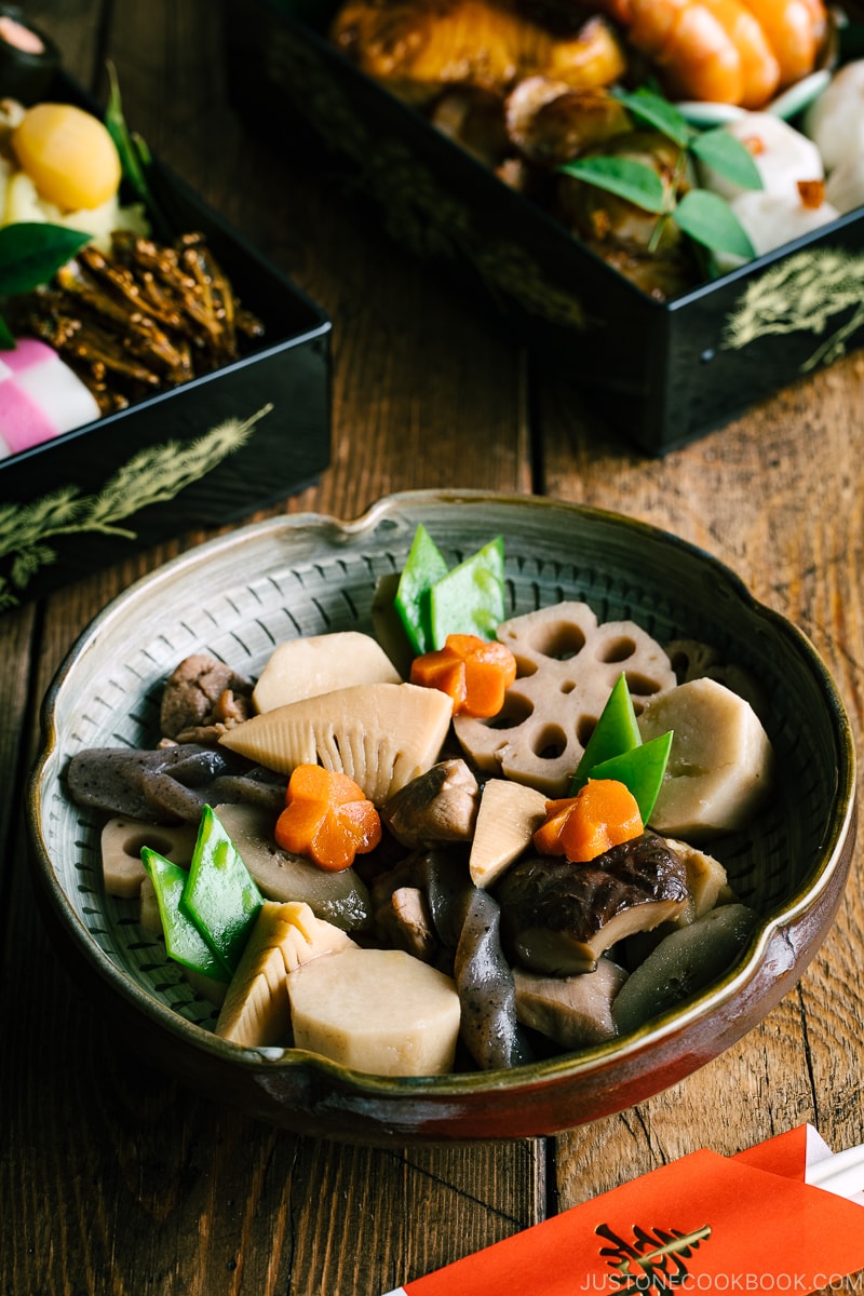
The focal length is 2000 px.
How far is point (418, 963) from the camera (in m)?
0.452
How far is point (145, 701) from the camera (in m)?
0.532
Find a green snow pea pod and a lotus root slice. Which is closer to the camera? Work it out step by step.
Green snow pea pod: at (220, 892), depth ≈ 46.0 cm
Lotus root slice: at (559, 691), depth ≈ 51.2 cm
Comparison: 46.0 < 51.2
Closer: green snow pea pod
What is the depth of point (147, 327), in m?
0.613
